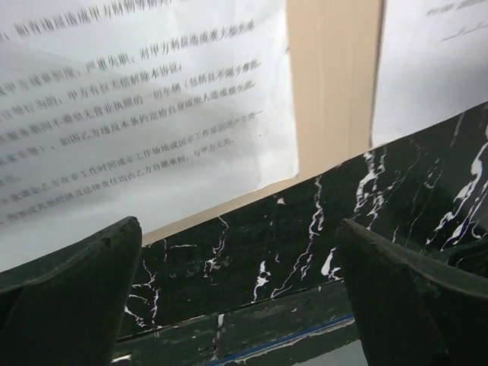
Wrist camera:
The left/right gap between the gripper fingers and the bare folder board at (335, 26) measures 0.05 meters to the right.
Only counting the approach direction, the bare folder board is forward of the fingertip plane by 0.08 meters.
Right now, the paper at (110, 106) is 0.08 meters from the gripper tips.
